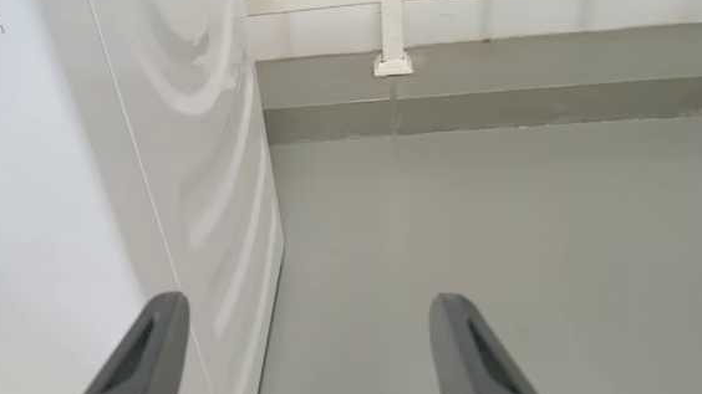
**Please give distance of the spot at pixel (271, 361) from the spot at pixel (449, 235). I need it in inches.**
~11.4 in

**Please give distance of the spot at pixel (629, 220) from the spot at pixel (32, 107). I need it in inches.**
~28.6 in

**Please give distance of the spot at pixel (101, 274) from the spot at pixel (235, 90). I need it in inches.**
~11.5 in

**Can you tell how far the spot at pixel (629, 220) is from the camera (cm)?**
~80.0 cm

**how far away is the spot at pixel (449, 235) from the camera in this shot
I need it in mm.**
~807 mm

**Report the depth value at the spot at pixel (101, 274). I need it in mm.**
~327 mm

